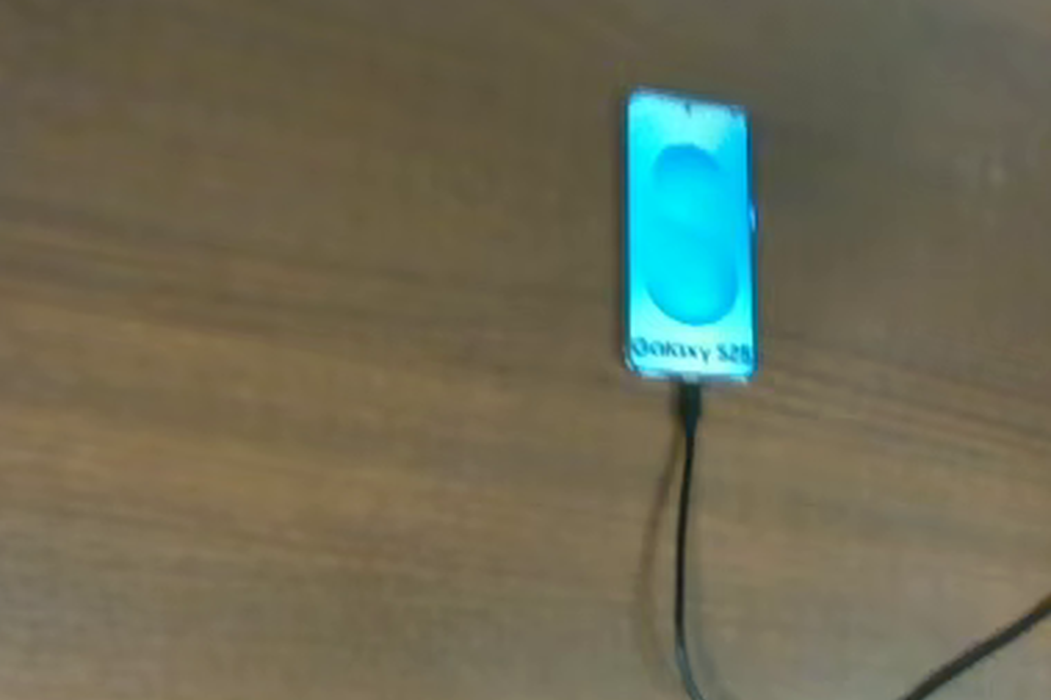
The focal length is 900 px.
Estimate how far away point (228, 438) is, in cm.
38.8
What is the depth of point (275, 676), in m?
0.381
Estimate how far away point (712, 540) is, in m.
0.443
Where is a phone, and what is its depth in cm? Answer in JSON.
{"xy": [690, 206], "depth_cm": 45.4}
